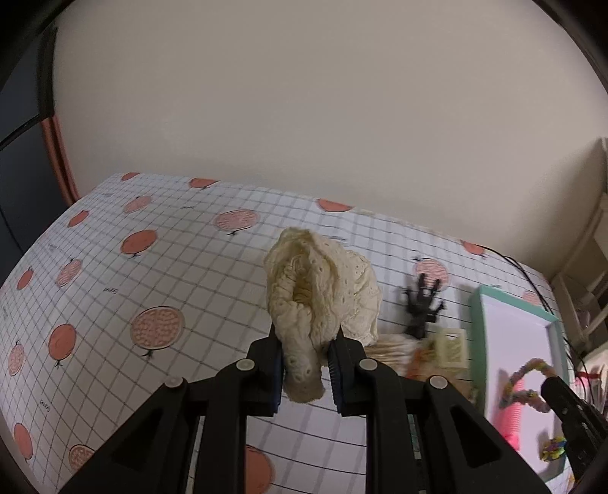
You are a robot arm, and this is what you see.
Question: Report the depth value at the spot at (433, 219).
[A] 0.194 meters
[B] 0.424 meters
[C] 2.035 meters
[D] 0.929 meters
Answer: [B] 0.424 meters

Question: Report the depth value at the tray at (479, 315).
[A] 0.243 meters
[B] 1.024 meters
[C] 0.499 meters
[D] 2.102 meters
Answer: [A] 0.243 meters

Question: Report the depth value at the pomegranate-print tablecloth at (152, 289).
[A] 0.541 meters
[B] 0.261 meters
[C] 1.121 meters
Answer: [B] 0.261 meters

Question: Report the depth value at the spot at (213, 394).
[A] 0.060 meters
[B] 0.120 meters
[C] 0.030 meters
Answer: [A] 0.060 meters

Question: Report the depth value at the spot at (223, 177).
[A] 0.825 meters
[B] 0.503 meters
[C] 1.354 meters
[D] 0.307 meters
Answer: [B] 0.503 meters

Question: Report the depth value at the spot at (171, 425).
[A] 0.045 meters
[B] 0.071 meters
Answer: [A] 0.045 meters

